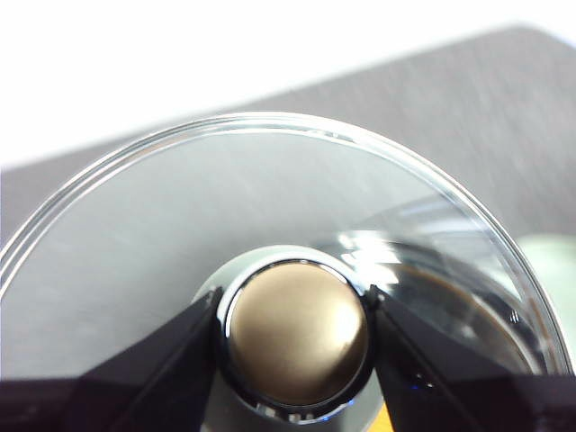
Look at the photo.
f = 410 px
### Tell me the width of the round lid knob seen at [299, 328] in the real world. I need it in inches.
1.2

### Compute the depth of the round lid knob seen at [299, 328] in camera coordinates. I need it in inches.
3.3

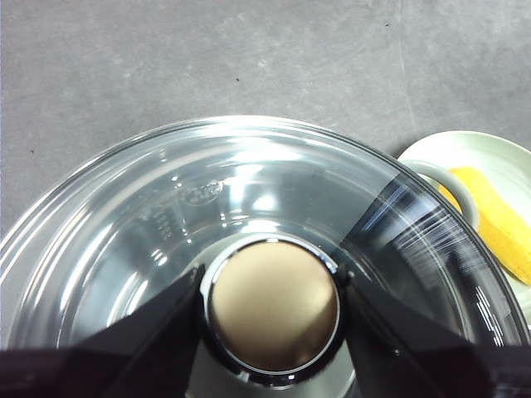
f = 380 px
### Compute the depth of the round lid knob seen at [274, 308] in camera coordinates. I need it in inches.
4.2

